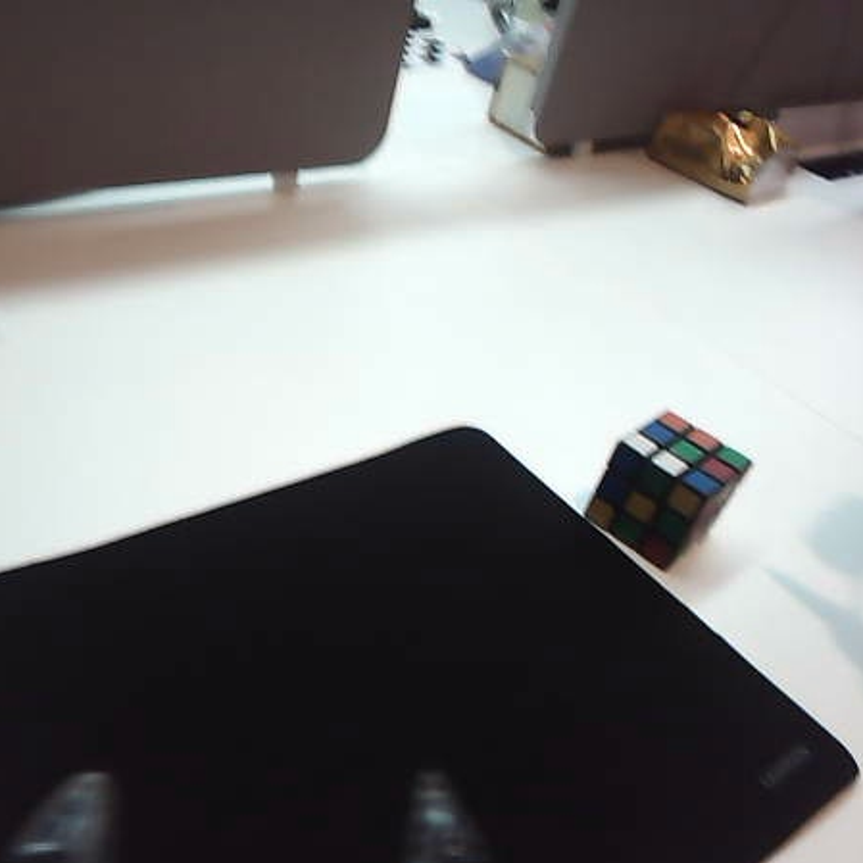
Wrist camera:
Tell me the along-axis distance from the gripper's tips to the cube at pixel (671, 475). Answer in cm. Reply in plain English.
Looking down the gripper's axis, the fingertips are behind the cube at pixel (671, 475) by 35cm.
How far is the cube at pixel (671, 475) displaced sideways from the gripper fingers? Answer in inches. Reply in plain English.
The lateral move that lines the hand up with the cube at pixel (671, 475) is 7in right.
